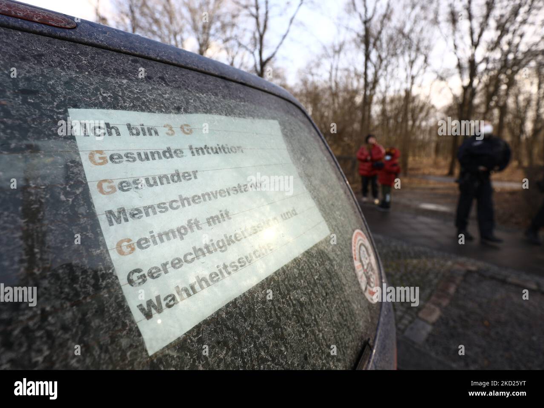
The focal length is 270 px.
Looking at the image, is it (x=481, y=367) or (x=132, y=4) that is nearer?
(x=481, y=367)

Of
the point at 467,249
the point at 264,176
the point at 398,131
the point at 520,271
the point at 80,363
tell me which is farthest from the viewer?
the point at 398,131

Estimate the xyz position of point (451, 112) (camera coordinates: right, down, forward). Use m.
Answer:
(16.47, -8.37, 24.89)

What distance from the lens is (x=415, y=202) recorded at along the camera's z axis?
9782 millimetres

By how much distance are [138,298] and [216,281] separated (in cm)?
16

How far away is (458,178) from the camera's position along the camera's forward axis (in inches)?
211

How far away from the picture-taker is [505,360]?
236cm

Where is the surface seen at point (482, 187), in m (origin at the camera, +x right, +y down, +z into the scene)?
(3.96, -0.31, 5.11)

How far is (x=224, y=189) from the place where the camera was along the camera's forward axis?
0.68 metres

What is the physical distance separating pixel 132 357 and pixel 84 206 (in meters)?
0.27

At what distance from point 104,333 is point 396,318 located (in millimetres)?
3243

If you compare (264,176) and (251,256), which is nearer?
(251,256)

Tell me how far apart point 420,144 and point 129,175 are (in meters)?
46.2

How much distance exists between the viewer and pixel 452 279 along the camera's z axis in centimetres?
375

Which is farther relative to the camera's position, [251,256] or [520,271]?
[520,271]

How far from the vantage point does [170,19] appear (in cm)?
1470

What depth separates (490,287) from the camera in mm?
3553

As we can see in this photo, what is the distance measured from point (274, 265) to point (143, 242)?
32cm

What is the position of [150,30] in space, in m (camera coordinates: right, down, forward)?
(-6.26, -8.95, 13.87)

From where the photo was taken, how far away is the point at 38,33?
55 centimetres

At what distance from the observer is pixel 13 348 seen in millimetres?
356

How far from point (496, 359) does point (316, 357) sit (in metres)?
2.69

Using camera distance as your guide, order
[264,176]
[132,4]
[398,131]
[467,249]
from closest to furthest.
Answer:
[264,176] → [467,249] → [132,4] → [398,131]
